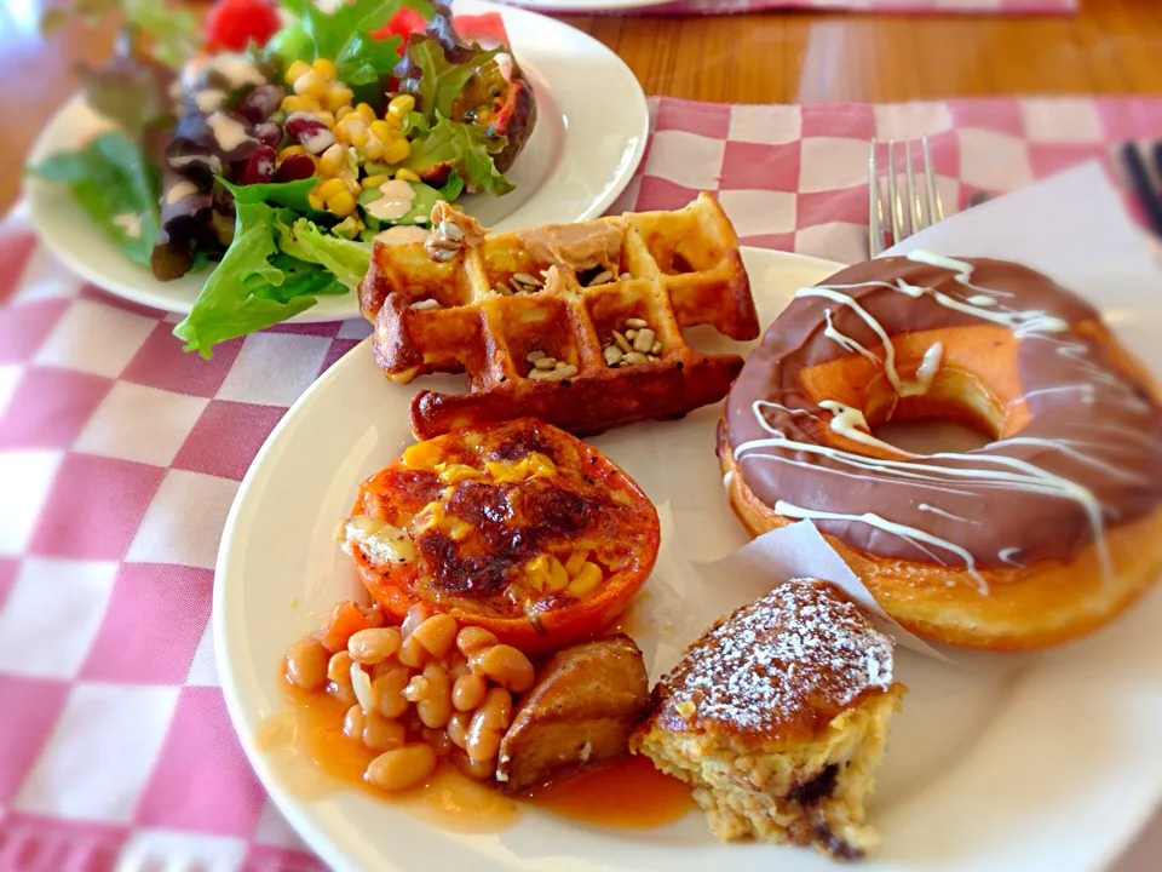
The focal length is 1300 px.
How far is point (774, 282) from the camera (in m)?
0.344
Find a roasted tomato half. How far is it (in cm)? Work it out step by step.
Pixel: (506, 534)
Endpoints: (346, 520), (656, 546)
Size in pixels = sqrt((656 - 346)^2 + (546 - 520)^2) = 311 px
Real size: about 6.6 cm
Distance from the camera = focal length * real size / size in pixels = 1300 * 6.6 / 311 = 27.6 cm
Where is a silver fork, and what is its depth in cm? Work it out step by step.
Pixel: (898, 201)
Endpoints: (875, 256), (913, 139)
Size in pixels = sqrt((913 - 875)^2 + (256 - 139)^2) = 123 px
Real size: about 3.4 cm
Distance from the camera = focal length * real size / size in pixels = 1300 * 3.4 / 123 = 35.9 cm
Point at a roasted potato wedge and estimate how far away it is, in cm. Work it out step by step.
Pixel: (575, 712)
Endpoints: (500, 786), (639, 650)
Size in pixels = sqrt((639 - 500)^2 + (786 - 650)^2) = 194 px
Real size: about 3.8 cm
Distance from the camera = focal length * real size / size in pixels = 1300 * 3.8 / 194 = 25.5 cm
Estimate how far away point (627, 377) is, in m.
0.309
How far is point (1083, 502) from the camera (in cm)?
25.1
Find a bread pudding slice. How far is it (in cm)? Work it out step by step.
Pixel: (780, 720)
Endpoints: (753, 836), (814, 579)
Size in pixels = sqrt((814 - 753)^2 + (836 - 579)^2) = 264 px
Real size: about 5.0 cm
Distance from the camera = focal length * real size / size in pixels = 1300 * 5.0 / 264 = 24.6 cm
